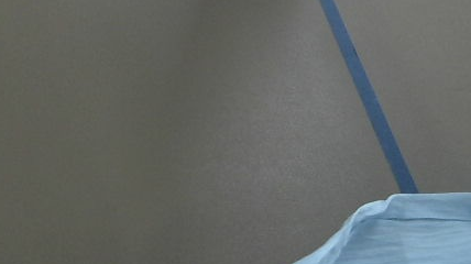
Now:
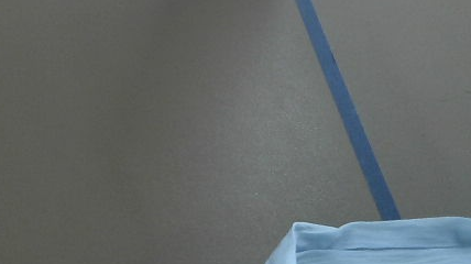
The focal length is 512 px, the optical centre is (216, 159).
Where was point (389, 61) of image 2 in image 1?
[406, 53]
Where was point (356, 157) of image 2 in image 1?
[378, 143]
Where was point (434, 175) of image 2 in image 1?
[449, 158]
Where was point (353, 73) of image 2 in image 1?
[374, 65]
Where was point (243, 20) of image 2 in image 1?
[271, 16]
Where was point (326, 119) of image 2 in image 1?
[350, 108]
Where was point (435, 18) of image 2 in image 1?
[447, 13]
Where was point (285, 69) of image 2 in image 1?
[311, 62]
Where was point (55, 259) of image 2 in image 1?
[114, 235]
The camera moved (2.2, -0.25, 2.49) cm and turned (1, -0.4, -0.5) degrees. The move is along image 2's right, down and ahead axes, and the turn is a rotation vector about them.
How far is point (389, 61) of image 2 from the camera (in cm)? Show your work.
Match in image 1: (406, 53)
Lens distortion: small
Corrected for the turn = (406, 53) rotated by (-1, 0.4, 0.5) degrees = (410, 64)
Disparity in x = 410 − 389 = 21 px
Pixels from centre = 410 − 216 = 194 px
Depth = (focal length × move right − pixels from centre × move ahead) ÷ disparity = (512 × 2.2 − 194 × 2.49) ÷ 21 = (1126.4 − 483.06) ÷ 21 = 643.34 ÷ 21 = 30.6 cm
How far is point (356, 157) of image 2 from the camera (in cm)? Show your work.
Match in image 1: (378, 143)
Lens distortion: small
Corrected for the turn = (378, 143) rotated by (-1, 0.4, 0.5) degrees = (382, 153)
Disparity in x = 382 − 356 = 26 px
Pixels from centre = 382 − 216 = 166 px
Depth = (focal length × move right − pixels from centre × move ahead) ÷ disparity = (512 × 2.2 − 166 × 2.49) ÷ 26 = (1126.4 − 413.34) ÷ 26 = 713.06 ÷ 26 = 27.4 cm
